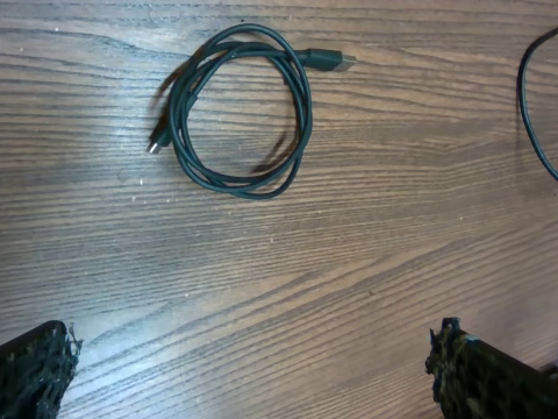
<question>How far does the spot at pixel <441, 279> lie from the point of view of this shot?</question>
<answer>36.4 cm.</answer>
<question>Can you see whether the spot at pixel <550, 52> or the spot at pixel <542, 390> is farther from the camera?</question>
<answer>The spot at pixel <550, 52>.</answer>
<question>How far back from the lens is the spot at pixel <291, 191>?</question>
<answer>26.6 cm.</answer>
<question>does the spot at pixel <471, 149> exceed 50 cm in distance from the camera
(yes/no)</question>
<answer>No.</answer>
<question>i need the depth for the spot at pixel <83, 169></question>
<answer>20.1 cm.</answer>
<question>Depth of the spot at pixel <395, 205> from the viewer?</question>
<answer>31.6 cm.</answer>
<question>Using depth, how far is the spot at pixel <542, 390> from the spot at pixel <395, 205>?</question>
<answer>25.7 cm.</answer>
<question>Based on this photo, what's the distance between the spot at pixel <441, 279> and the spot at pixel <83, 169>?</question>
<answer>31.9 cm.</answer>
